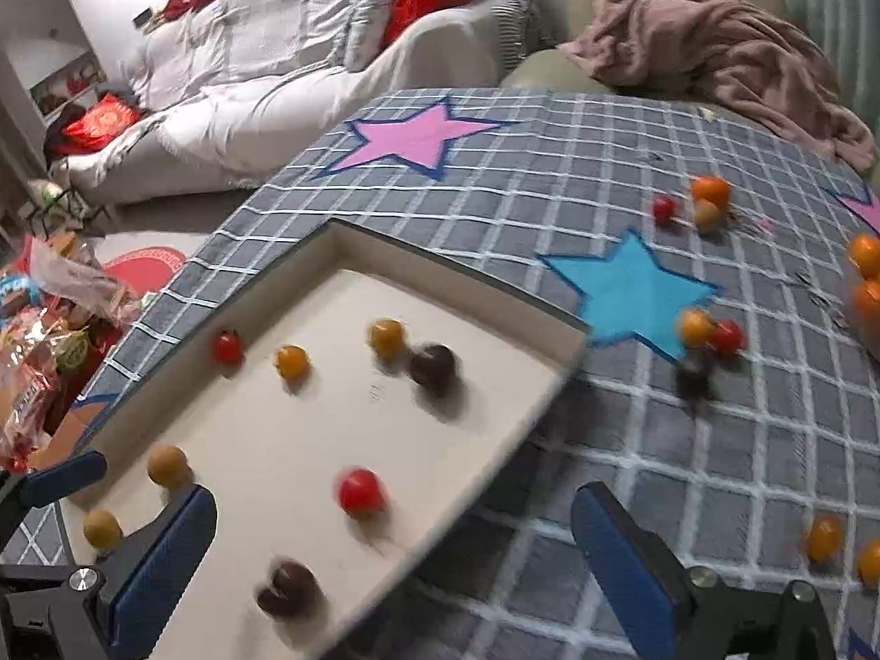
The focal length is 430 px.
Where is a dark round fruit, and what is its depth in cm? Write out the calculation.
Pixel: (431, 364)
Endpoints: (413, 353), (454, 380)
Size in the image = sqrt((454 - 413)^2 + (380 - 353)^2) = 49 px
Actual size: about 2.5 cm
Distance from the camera = focal length * actual size / size in the image = 430 * 2.5 / 49 = 21.9 cm
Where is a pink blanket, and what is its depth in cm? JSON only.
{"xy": [626, 40], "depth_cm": 55.3}
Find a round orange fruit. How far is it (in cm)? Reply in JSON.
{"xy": [714, 190], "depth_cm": 24.1}
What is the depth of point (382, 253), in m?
0.285
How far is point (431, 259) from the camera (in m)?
0.253
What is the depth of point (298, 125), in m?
1.048
